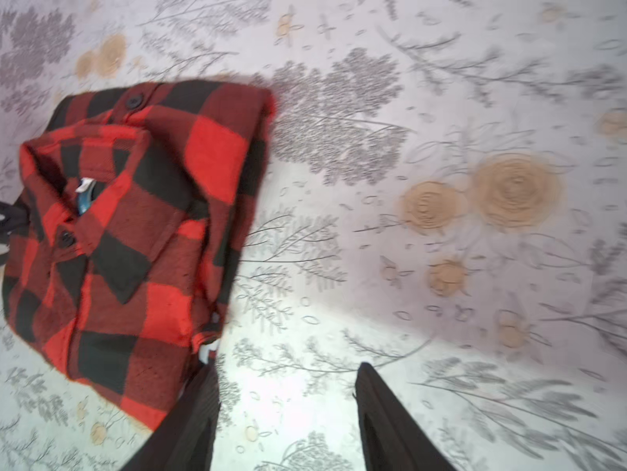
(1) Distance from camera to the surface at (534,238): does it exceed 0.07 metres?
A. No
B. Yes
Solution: B
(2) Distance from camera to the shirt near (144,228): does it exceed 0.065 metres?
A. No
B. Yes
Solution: B
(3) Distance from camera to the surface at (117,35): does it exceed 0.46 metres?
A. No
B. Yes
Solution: A
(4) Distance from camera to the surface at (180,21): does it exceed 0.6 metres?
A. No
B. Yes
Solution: A
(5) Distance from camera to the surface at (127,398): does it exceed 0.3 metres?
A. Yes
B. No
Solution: B
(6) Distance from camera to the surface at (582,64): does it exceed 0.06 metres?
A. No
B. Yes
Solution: B
